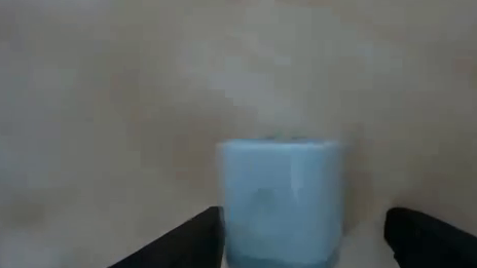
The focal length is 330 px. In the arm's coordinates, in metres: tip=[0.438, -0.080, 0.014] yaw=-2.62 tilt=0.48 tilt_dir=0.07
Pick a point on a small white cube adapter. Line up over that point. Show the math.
Small white cube adapter: pixel (280, 216)
Spot straight below the gripper: (309, 215)
Offset right in the picture ≈ -0.002 m
Offset up in the picture ≈ 0.005 m
Picture right, in the arm's axes = (cos(yaw), sin(yaw)) = (cos(-2.62), sin(-2.62)) = (-0.867, -0.498)
Picture up, in the arm's axes = (-sin(yaw), cos(yaw)) = (0.498, -0.867)
Move = offset right * picture right + offset up * picture up = -0.002 * (-0.867, -0.498) + 0.005 * (0.498, -0.867) = (0.004, -0.003) m
New position = tip + move = (0.438, -0.080) + (0.004, -0.003) = (0.442, -0.083) m
Length of the move = sqrt(0.004^2 + (-0.003)^2) = 0.005 m
Already lined up (within 0.02 m)? 0.005 < 0.02, so yes
